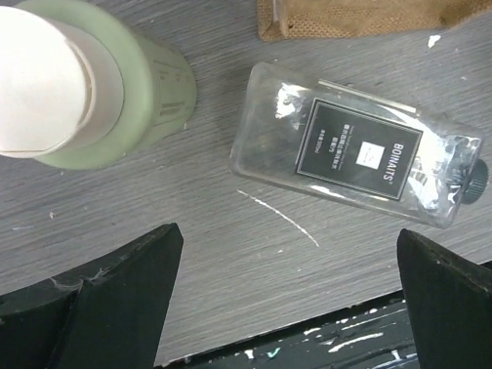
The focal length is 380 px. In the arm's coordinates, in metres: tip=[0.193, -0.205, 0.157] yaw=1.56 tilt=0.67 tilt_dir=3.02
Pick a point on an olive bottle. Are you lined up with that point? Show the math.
Olive bottle: at (89, 82)
Spot straight below the gripper: (275, 182)
Error right in the image ≈ -0.068 m
Error up in the image ≈ 0.056 m
Image right, in the arm's axes = (cos(yaw), sin(yaw)) = (cos(1.56), sin(1.56)) = (0.011, 1.000)
Image up, in the arm's axes = (-sin(yaw), cos(yaw)) = (-1.000, 0.011)
Move = error right × image right + error up × image up = -0.068 × (0.011, 1.000) + 0.056 × (-1.000, 0.011) = (-0.057, -0.067) m
New position = tip + move = (0.193, -0.205) + (-0.057, -0.067) = (0.136, -0.272) m
Length of the move = √((-0.057)² + (-0.067)²) = 0.088 m
Lined up (within 0.02 m)? 0.088 ≥ 0.02, so no
